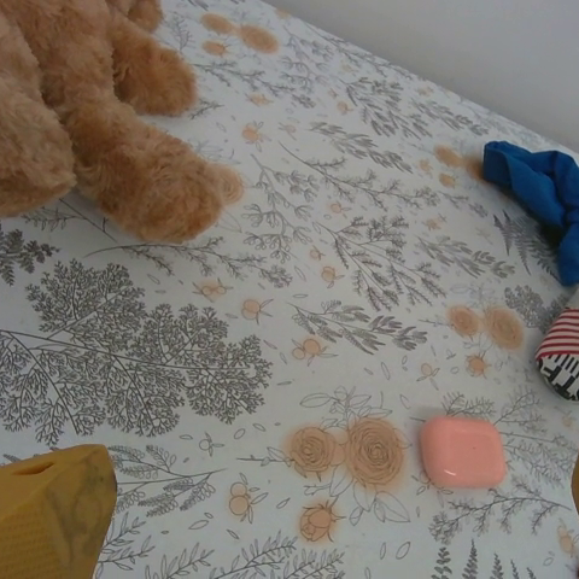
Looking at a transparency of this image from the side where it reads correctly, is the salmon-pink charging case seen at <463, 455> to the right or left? right
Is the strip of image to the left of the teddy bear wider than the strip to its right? no
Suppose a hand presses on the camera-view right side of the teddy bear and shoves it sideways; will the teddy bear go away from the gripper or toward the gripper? away from the gripper
